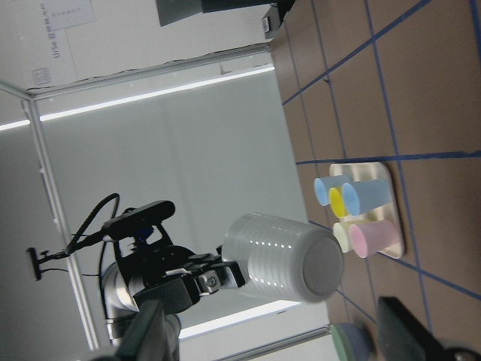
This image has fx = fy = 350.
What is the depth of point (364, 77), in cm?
75.1
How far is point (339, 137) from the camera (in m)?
0.948
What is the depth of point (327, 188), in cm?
93.3
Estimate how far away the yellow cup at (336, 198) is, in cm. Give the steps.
True size ≈ 7.7 cm
Endpoints: (333, 187), (341, 218)
Size in the image = sqrt((341 - 333)^2 + (218 - 187)^2) = 32 px
Distance = focal length * true size / size in the image = 350 * 7.7 / 32 = 84.2 cm
